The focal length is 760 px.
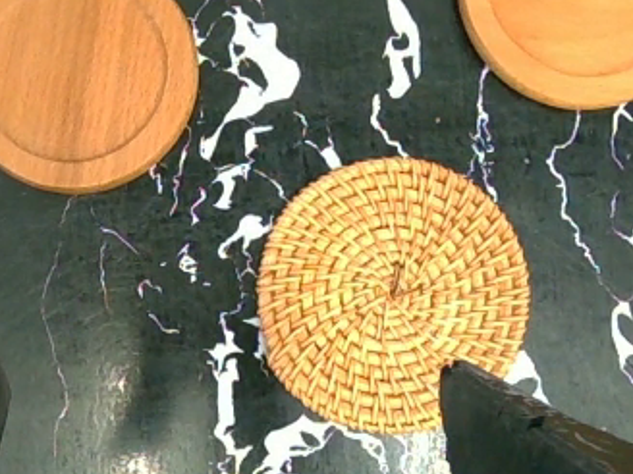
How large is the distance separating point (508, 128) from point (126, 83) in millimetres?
142

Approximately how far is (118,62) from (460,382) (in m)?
0.19

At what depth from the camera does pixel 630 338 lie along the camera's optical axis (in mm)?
286

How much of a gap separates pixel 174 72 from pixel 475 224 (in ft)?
0.40

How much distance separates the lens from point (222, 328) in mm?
272

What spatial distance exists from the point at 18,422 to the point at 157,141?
11.5cm

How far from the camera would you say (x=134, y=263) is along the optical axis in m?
0.27

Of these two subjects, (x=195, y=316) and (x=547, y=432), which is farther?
(x=195, y=316)

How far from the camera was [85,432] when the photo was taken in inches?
10.32

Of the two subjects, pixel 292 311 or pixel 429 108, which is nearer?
pixel 292 311

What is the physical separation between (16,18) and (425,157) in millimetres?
160

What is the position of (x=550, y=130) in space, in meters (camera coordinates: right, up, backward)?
(0.086, 0.039, -0.293)

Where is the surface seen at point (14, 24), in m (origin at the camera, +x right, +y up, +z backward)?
(-0.112, 0.079, -0.272)

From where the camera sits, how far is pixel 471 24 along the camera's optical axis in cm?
28.8

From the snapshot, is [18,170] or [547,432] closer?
[547,432]

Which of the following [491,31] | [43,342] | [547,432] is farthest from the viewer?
[491,31]

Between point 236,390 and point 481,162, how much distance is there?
0.12m

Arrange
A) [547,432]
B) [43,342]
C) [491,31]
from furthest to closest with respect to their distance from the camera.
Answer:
1. [491,31]
2. [43,342]
3. [547,432]

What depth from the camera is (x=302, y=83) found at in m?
0.29

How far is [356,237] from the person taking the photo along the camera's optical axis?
0.900 feet

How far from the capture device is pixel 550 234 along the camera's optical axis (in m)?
0.29

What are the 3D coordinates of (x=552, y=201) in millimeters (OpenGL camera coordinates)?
(86, 13, -289)

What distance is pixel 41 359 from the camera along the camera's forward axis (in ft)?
0.86
